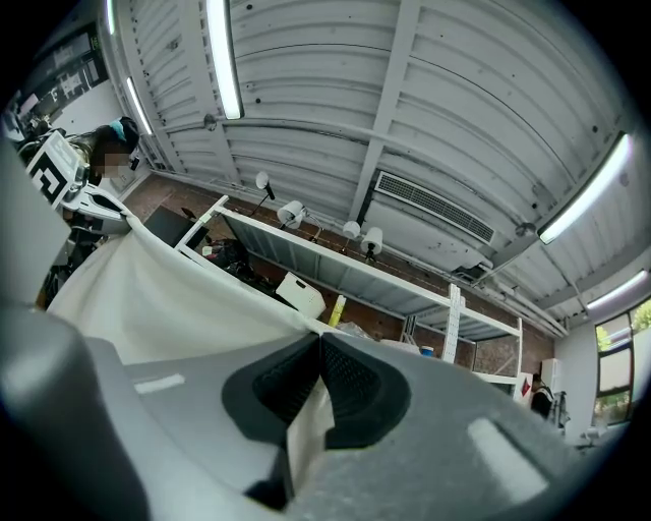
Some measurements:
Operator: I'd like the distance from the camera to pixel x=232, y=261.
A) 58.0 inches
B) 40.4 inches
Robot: B)
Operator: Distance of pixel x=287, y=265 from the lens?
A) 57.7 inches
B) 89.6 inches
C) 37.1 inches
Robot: A)
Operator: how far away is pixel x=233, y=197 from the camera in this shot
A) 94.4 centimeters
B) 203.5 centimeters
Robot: B)
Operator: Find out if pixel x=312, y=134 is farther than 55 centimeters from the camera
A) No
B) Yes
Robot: B)
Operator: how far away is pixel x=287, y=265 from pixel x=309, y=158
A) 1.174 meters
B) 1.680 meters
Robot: A)
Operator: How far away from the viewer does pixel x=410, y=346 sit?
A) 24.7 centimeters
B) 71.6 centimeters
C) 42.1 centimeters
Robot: B)
